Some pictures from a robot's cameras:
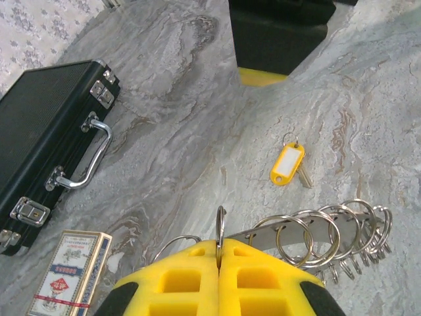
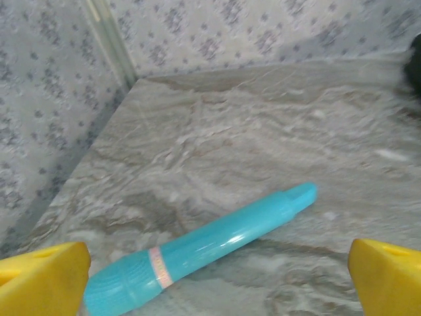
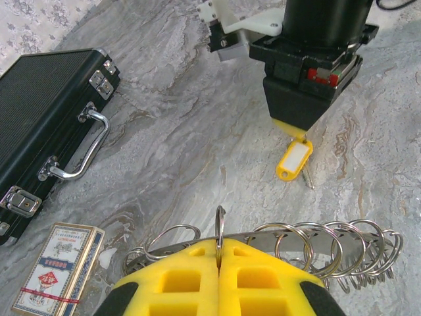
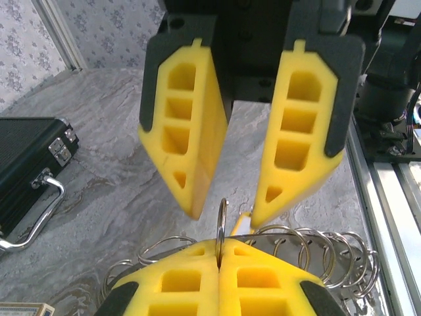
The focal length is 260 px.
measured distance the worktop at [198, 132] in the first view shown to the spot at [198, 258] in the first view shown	26.2 cm
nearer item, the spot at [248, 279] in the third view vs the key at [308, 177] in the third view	The spot at [248, 279] in the third view
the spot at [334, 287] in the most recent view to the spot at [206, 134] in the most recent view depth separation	12.3 cm
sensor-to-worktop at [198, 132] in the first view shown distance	33.0 cm
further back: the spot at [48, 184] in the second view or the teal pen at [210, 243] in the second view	The spot at [48, 184] in the second view
